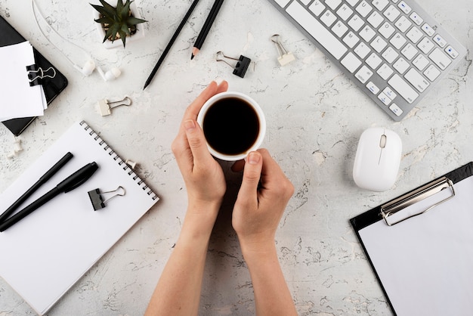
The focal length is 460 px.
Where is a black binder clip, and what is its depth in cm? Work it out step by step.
Pixel: (100, 196)
Opposite edges: (91, 201), (125, 190)
Apparent size = √((125 - 91)² + (201 - 190)²) = 36 px
Physical size ≈ 4.5 cm
Depth = focal length × physical size / apparent size = 460 × 4.5 / 36 = 57.5 cm
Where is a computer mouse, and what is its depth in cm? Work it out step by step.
Pixel: (377, 159)
Opposite edges: (371, 190), (383, 128)
Apparent size = √((383 - 371)² + (190 - 128)²) = 63 px
Physical size ≈ 7.7 cm
Depth = focal length × physical size / apparent size = 460 × 7.7 / 63 = 56.2 cm
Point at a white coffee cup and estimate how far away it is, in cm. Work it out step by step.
Pixel: (232, 125)
Opposite edges: (219, 93), (245, 157)
Apparent size = √((245 - 219)² + (157 - 93)²) = 69 px
Physical size ≈ 7.9 cm
Depth = focal length × physical size / apparent size = 460 × 7.9 / 69 = 52.7 cm
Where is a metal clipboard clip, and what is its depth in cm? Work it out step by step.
Pixel: (416, 199)
Opposite edges: (382, 216), (452, 182)
Apparent size = √((452 - 382)² + (216 - 182)²) = 78 px
Physical size ≈ 10.0 cm
Depth = focal length × physical size / apparent size = 460 × 10.0 / 78 = 59.0 cm
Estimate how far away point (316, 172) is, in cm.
59.1
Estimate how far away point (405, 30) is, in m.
0.558
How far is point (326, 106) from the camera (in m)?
0.587
